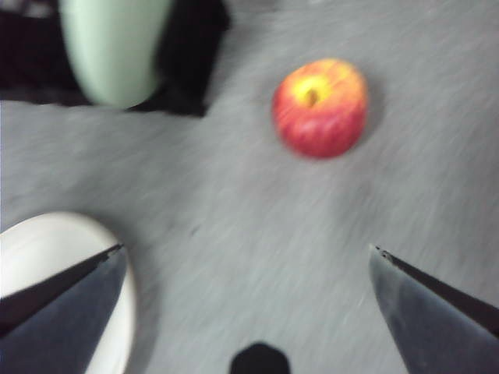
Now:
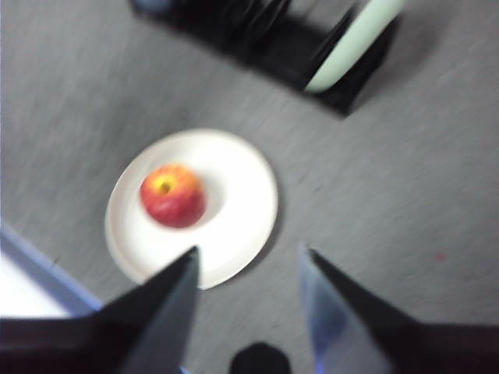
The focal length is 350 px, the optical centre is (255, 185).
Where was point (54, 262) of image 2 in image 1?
out of view
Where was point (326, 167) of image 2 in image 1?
[198, 196]
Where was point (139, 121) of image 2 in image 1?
out of view
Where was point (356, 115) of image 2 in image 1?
[219, 105]
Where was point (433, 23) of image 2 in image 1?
out of view
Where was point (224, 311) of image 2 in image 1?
out of view
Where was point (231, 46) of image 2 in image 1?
[35, 81]
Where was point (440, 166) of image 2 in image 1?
hidden
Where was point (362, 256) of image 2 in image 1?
[274, 312]
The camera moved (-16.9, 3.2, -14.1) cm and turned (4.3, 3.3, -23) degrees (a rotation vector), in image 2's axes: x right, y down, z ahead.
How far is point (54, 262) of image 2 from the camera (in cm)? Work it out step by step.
In image 1: out of view, so can't triangulate
Estimated depth ≈ 42.1 cm
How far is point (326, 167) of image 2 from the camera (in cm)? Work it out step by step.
In image 1: (198, 196)
Lens distortion: small
With the camera's turn undone = (198, 196) rotated by (-4.3, -3.3, 23) degrees = (172, 194)
Shift in x = 172 - 326 = -154 px
Pixels from centre = 172 - 255 = -83 px
Depth = (focal length × move right - pixels from centre × move ahead) / shift = (350 × (-16.9) - (-83) × (-14.1)) / (-154) = (-5915 - 1170.3) / (-154) = -7085.3 / (-154) = 46.0 cm
